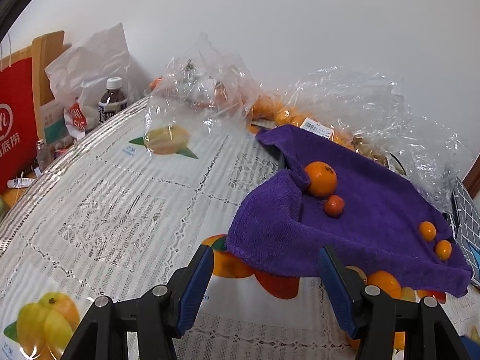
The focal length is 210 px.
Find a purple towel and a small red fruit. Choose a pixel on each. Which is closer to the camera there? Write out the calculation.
Purple towel: pixel (279, 229), depth ~ 14.9 cm
Small red fruit: pixel (333, 208), depth ~ 21.9 cm
Compare the depths: 14.9 < 21.9
Answer: purple towel
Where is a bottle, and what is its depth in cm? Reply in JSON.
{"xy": [113, 101], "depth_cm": 27.3}
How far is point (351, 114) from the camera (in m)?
0.396
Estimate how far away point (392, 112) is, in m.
0.380
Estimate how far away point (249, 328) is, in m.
0.116
